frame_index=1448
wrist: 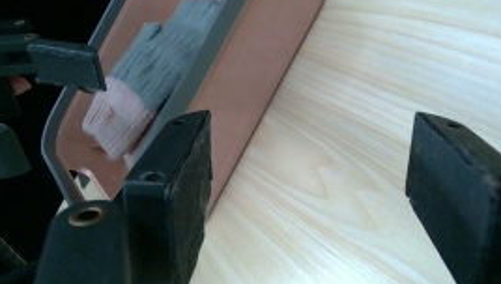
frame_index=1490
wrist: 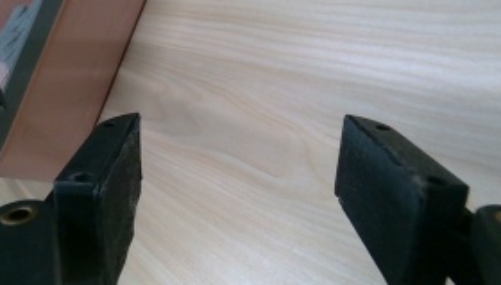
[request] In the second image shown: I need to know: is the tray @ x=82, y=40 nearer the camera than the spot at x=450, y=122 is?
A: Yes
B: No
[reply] B
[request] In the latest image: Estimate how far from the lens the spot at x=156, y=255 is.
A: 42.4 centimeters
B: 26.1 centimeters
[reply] B
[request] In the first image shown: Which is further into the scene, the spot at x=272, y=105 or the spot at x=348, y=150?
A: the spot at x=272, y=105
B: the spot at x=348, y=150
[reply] A
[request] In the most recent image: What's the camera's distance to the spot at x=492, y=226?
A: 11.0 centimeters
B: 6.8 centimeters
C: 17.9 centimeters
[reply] B
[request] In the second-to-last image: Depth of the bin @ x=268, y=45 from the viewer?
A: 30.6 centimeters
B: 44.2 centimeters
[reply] A
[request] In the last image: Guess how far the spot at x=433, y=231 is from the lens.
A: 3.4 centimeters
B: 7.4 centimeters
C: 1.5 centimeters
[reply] B
